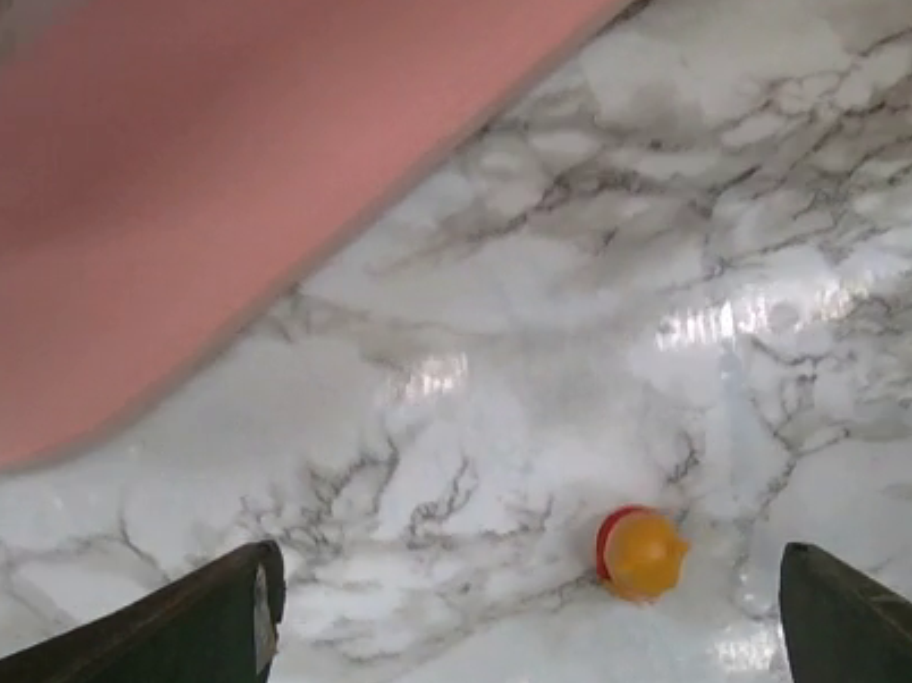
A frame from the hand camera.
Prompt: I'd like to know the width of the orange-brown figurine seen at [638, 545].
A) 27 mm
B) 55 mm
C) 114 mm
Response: A

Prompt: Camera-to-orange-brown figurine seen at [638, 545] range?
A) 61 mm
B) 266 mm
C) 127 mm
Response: B

